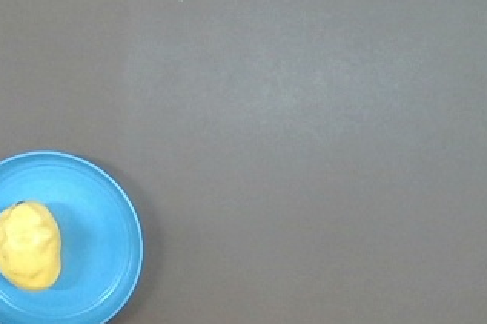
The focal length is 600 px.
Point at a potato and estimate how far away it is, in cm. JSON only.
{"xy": [26, 246], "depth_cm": 57.7}
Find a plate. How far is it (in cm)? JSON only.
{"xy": [108, 246], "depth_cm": 62.5}
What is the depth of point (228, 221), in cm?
63.1
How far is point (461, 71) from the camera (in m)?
0.603
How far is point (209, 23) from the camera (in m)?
0.596
